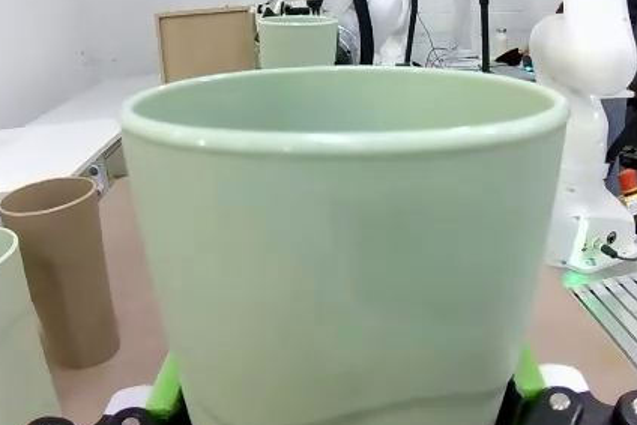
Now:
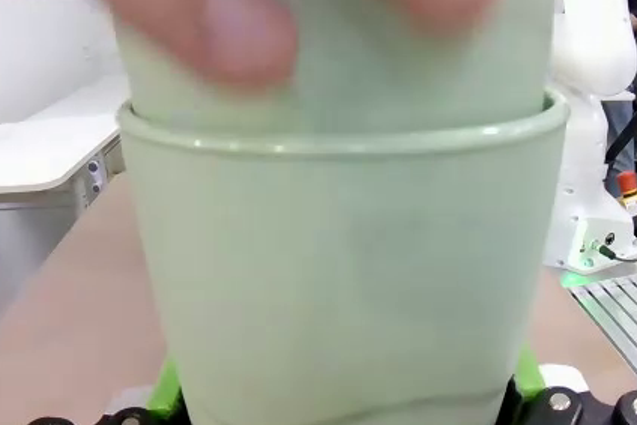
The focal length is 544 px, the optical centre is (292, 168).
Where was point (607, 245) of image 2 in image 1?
[609, 244]
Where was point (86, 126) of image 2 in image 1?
[87, 131]
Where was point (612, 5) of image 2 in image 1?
[611, 4]
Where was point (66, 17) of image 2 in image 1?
[65, 21]
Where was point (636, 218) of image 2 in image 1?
out of view
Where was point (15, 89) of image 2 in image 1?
[15, 94]
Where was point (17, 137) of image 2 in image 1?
[17, 143]
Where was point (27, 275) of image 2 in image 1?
hidden
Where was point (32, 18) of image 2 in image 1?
[31, 23]
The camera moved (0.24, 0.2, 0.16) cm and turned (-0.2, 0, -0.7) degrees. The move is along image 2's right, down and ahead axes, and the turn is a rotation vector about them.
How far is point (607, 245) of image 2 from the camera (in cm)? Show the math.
Match in image 1: (609, 244)
Lens distortion: too large to triangulate
Depth by eye ~ 79.3 cm
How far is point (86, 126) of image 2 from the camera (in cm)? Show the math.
Match in image 1: (87, 131)
Lens distortion: too large to triangulate
Depth by eye ~ 138.8 cm
